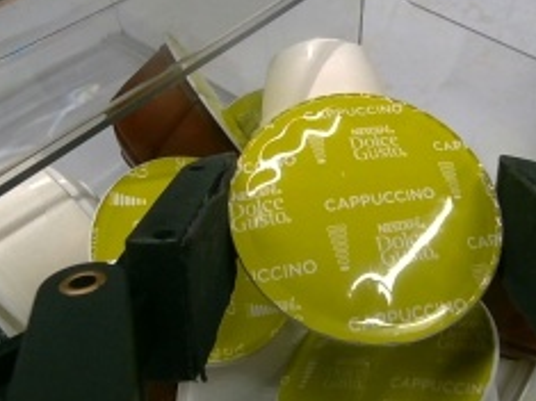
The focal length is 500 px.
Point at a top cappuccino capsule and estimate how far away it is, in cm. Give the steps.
Position in the image: (366, 217)
Opposite edges: (231, 218), (498, 218)
Span in the image = 498 - 231 = 267 px
Actual span ≈ 5.0 cm
Distance from the camera = focal length * actual span / span in the image = 500 * 5.0 / 267 = 9.4 cm
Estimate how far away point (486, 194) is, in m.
0.096
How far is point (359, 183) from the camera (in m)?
0.095
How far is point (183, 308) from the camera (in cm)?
7.3
